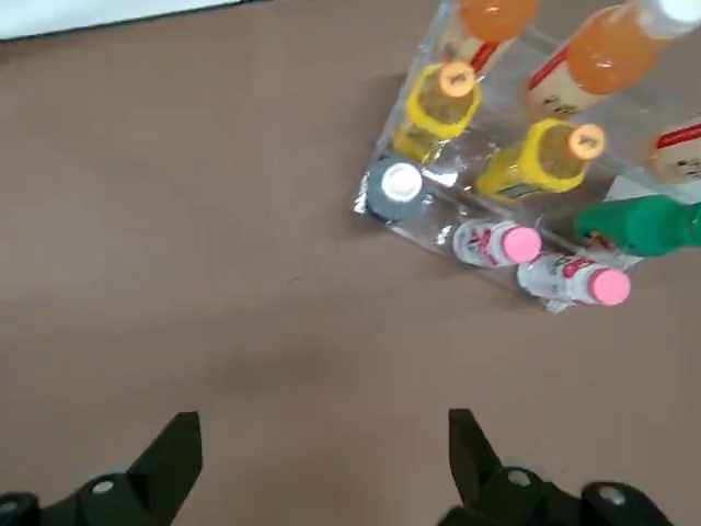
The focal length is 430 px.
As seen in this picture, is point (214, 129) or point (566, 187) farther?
point (214, 129)

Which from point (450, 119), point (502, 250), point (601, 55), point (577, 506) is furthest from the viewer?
point (502, 250)

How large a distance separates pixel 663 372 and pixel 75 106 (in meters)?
1.00

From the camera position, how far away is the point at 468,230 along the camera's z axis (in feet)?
1.91

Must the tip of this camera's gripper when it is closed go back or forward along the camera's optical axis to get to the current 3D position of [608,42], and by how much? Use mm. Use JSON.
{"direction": "forward", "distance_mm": 152}

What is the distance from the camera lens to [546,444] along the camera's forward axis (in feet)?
2.20

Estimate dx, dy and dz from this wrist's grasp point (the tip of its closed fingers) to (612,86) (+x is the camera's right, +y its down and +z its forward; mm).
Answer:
(216, -197, 178)

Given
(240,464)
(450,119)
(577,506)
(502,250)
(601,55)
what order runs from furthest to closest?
(240,464) → (502,250) → (450,119) → (601,55) → (577,506)

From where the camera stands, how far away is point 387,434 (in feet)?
2.20

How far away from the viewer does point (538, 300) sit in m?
0.66

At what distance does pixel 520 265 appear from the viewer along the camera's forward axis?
2.094 ft

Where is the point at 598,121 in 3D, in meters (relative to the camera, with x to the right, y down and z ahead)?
(0.264, -0.154, 0.451)

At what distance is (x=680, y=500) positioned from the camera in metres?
0.67

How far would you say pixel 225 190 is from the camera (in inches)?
25.53

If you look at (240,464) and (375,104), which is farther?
(240,464)

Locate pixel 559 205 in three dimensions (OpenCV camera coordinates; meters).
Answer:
(0.277, -0.079, 0.564)

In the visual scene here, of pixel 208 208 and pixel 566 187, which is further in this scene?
pixel 208 208

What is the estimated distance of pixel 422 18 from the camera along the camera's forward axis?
2.050ft

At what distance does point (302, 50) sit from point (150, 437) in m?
0.65

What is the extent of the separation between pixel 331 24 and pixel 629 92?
0.41m

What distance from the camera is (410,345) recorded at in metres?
0.66

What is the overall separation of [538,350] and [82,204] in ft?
2.44

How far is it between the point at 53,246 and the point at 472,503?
2.460 feet

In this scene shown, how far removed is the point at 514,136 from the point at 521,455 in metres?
0.49

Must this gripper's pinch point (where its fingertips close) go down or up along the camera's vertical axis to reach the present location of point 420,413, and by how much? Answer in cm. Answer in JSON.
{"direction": "down", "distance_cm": 18.1}

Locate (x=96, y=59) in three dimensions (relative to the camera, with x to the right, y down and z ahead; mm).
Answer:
(-386, -311, 637)

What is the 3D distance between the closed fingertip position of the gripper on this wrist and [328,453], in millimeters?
575
